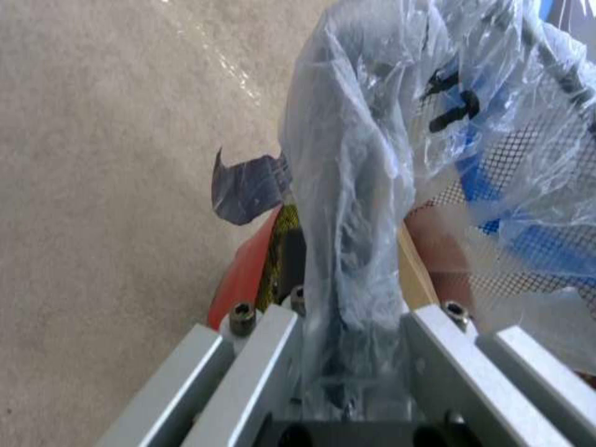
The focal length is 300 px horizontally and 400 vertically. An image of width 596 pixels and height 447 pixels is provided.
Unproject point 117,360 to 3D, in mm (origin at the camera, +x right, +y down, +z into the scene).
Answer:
(-186, 108, 311)

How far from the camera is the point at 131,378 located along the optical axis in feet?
1.04

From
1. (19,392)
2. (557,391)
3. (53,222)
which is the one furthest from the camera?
(53,222)

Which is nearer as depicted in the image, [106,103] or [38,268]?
[38,268]

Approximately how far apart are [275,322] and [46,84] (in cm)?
37.2

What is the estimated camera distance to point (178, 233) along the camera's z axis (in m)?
0.38

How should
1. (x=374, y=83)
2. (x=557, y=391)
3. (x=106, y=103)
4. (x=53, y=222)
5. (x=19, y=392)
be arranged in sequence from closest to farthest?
(x=557, y=391)
(x=374, y=83)
(x=19, y=392)
(x=53, y=222)
(x=106, y=103)

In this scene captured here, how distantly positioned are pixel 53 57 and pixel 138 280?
20.4 centimetres

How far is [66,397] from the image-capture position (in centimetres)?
27.9

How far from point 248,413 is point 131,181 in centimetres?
35.4

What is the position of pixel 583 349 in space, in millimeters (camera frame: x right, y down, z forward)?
(171, 58, 181)

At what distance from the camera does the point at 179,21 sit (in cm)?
45.0

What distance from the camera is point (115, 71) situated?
37.2 centimetres

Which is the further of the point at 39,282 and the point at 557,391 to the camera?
the point at 39,282

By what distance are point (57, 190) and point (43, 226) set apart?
3.1 cm

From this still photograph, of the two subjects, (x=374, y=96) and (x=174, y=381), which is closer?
(x=174, y=381)

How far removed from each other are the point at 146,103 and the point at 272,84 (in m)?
0.24

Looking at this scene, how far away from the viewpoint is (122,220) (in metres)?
0.34

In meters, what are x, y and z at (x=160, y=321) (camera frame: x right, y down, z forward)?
(-0.157, 0.086, 0.346)

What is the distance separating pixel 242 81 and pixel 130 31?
6.76 inches

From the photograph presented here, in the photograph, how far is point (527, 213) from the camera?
0.18m

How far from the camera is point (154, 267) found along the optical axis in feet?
1.17

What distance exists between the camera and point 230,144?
0.47 m
